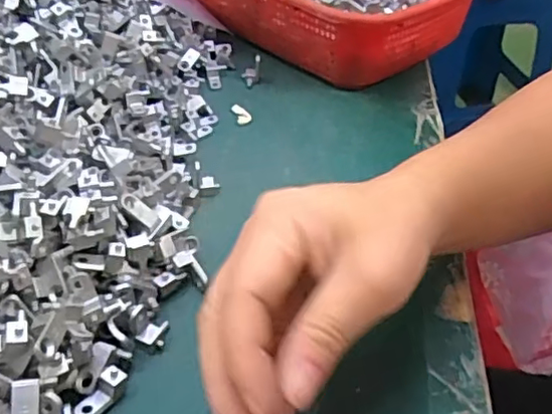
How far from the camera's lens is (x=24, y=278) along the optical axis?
282mm

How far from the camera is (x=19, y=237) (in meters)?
0.290

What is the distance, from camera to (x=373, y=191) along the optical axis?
0.260 m

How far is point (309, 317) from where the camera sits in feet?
0.782

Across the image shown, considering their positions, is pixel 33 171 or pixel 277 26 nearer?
pixel 33 171

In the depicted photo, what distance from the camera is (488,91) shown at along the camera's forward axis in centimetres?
156.8

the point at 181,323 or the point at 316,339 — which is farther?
the point at 181,323

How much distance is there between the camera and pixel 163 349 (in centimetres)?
30.7

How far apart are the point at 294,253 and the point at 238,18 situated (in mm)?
332

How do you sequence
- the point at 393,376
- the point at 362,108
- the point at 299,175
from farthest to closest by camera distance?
the point at 362,108, the point at 299,175, the point at 393,376

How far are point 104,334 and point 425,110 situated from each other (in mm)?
286

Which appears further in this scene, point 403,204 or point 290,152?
point 290,152

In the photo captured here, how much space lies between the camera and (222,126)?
0.439 metres

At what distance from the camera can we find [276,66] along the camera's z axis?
498 millimetres

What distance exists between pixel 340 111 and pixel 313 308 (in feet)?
0.815

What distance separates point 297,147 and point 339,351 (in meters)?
0.214

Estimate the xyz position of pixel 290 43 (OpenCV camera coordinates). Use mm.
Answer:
(11, -132, 481)

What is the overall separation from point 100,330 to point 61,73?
0.164 metres

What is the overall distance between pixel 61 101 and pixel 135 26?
10.1 cm

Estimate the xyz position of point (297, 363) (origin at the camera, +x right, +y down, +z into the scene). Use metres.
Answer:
(0.008, 0.056, 0.231)

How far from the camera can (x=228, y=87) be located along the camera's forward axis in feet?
1.552

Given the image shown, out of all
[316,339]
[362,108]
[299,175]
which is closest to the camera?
[316,339]

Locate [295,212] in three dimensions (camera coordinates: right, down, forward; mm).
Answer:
(8, 2, 241)
